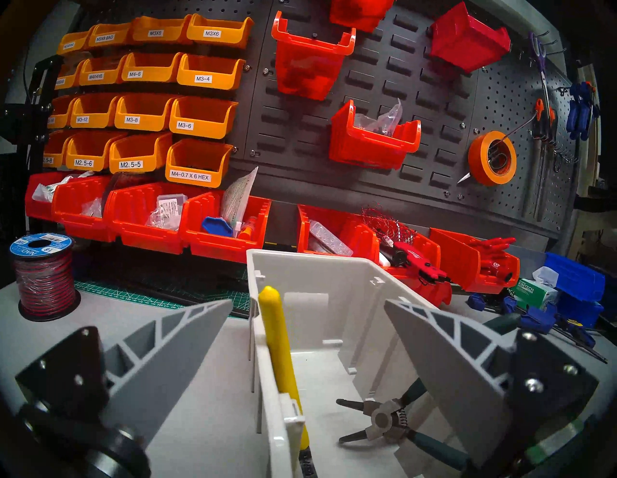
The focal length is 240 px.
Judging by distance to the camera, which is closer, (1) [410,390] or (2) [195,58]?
(1) [410,390]

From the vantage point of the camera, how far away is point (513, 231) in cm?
54.5

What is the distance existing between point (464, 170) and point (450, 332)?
21.23 inches

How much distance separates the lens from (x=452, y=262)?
0.401 m

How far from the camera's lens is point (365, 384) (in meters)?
0.229

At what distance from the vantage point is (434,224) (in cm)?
51.8

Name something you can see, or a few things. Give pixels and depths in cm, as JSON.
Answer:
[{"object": "yellow pliers", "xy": [278, 344], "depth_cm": 10.9}, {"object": "green pliers", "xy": [397, 417], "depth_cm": 15.1}]

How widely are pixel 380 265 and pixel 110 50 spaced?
2.049ft

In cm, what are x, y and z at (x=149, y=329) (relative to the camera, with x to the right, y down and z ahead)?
(-5.3, 3.0, 7.1)

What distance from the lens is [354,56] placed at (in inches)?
15.78

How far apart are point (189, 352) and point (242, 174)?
0.415m

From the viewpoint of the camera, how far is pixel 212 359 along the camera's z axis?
0.812 feet

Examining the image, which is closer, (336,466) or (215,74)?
(336,466)

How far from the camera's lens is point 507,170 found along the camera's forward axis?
440 millimetres

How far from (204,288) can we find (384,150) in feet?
1.139

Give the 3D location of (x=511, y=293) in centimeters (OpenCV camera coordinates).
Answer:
(52.6, 13.7, 52.9)

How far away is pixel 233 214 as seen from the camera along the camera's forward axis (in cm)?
32.5

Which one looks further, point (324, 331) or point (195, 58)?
point (195, 58)
